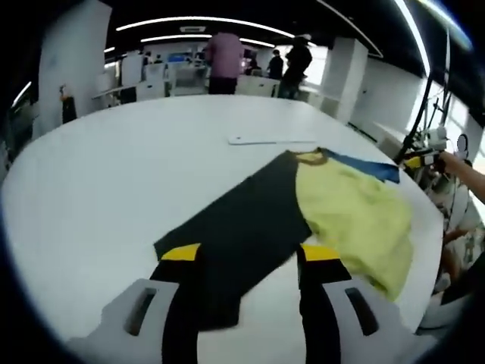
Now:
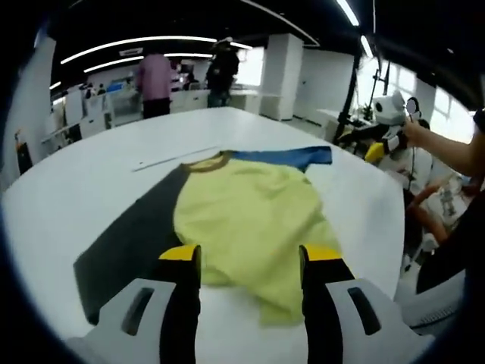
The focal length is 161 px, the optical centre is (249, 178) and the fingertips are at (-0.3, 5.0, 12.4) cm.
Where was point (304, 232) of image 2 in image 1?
[402, 240]
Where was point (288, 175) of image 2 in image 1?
[379, 187]
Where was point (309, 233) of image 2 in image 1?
[404, 240]
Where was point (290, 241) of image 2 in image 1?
[395, 244]
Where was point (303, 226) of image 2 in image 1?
[402, 234]
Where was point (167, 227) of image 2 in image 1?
[294, 212]
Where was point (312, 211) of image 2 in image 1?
[410, 222]
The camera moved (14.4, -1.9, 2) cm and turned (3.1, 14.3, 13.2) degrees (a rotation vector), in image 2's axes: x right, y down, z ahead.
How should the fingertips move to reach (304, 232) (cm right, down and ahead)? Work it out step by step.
Same point in image 1: (402, 240)
Lens distortion: too large to triangulate
Depth by eye ≈ 18.0 cm
Right of the camera ≈ 6.7 cm
Down from the camera ≈ 6.6 cm
From the fingertips = (right, down, depth) − fingertips = (6.7, 6.6, 18.0) − (-0.3, 5.0, 12.4) = (7.0, 1.6, 5.6) cm
Would the fingertips close on that exact spot? no
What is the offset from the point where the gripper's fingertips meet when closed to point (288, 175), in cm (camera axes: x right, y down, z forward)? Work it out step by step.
Same point in image 1: (379, 187)
Lens distortion: too large to triangulate
Depth by eye ≈ 36.9 cm
Right of the camera ≈ 9.2 cm
Down from the camera ≈ -0.6 cm
From the fingertips = (right, down, depth) − fingertips = (9.2, -0.6, 36.9) − (-0.3, 5.0, 12.4) = (9.5, -5.6, 24.5) cm
Would the fingertips close on that exact spot? no
